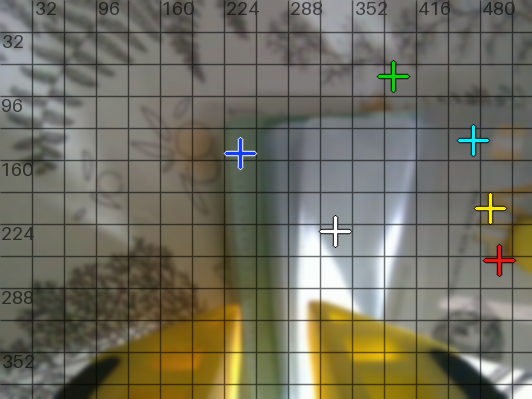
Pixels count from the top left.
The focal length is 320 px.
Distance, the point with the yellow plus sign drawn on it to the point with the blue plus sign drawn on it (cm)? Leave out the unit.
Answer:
10
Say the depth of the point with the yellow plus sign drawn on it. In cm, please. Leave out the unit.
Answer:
12
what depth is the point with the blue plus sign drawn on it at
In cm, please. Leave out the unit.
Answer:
9
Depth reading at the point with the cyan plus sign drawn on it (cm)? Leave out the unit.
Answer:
12
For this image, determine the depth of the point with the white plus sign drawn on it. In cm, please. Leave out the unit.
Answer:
11
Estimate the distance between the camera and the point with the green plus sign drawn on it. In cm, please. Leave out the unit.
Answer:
13
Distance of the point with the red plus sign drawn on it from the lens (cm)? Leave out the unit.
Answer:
12
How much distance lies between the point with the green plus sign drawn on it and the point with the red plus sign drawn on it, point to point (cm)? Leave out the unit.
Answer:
8
